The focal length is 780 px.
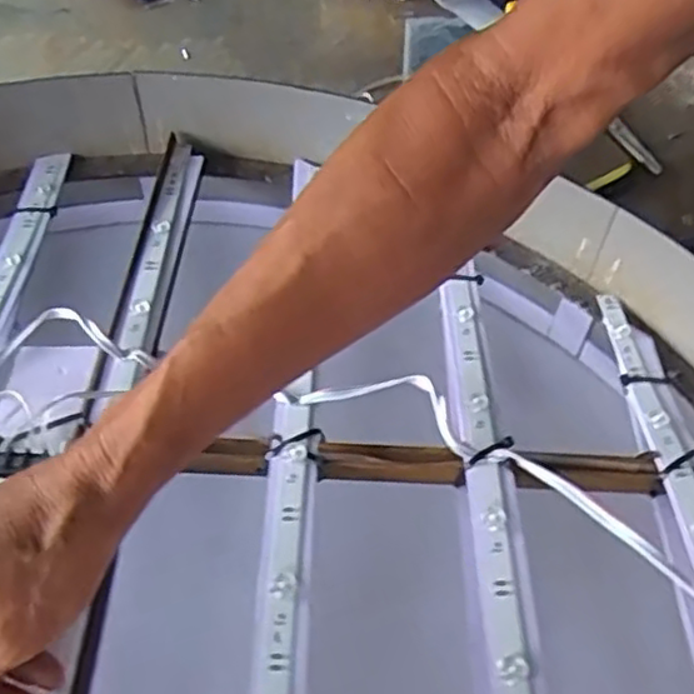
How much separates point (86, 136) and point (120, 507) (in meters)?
0.401

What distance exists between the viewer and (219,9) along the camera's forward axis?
3.063 ft

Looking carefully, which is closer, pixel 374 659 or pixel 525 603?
pixel 525 603

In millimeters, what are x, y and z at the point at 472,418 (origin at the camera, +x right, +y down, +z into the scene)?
(74, 42, 470)

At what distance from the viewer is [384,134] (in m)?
0.341

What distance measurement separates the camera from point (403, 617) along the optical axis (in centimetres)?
56.0

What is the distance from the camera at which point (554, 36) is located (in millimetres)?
310

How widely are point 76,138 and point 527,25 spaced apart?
1.385 feet

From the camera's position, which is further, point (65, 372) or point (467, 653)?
point (467, 653)

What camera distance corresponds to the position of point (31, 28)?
90.7cm

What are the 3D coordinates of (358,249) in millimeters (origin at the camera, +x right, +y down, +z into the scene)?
(5, -42, 337)

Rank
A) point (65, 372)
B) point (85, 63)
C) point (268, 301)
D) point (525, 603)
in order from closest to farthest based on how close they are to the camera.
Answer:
1. point (268, 301)
2. point (525, 603)
3. point (65, 372)
4. point (85, 63)

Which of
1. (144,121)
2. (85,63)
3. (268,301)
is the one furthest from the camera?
(85,63)

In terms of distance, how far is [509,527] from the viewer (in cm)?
42.6

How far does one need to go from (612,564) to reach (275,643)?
0.892ft

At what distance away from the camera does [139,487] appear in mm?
324

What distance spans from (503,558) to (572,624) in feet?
0.570

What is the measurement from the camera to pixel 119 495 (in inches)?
12.55

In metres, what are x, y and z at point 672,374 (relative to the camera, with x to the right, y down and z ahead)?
(0.217, 0.018, 0.525)

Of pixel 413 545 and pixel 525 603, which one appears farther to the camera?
pixel 413 545

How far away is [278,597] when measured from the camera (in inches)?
15.78

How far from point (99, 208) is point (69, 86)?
0.414 ft

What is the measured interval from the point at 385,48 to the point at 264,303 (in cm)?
64.8
